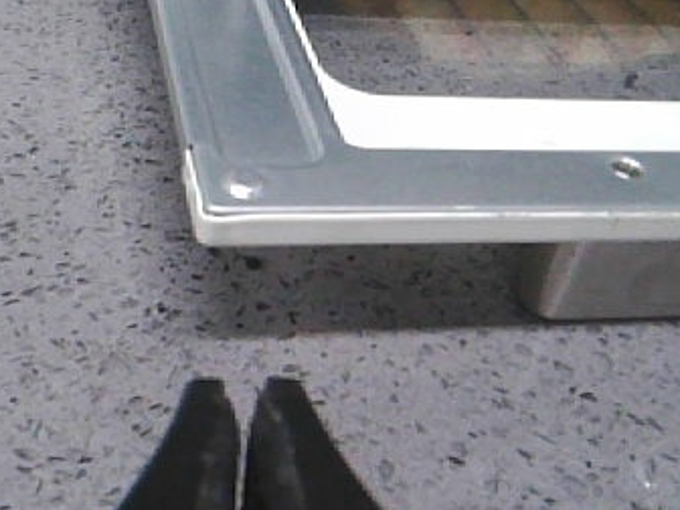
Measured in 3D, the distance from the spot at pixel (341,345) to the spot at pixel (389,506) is 3.4 cm.
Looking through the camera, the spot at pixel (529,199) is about 17.3 cm away.
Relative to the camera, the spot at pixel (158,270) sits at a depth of 19.4 cm.
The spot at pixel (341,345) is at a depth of 18.6 cm.
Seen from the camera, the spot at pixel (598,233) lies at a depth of 17.6 cm.
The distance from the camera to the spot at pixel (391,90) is 25.8 cm.
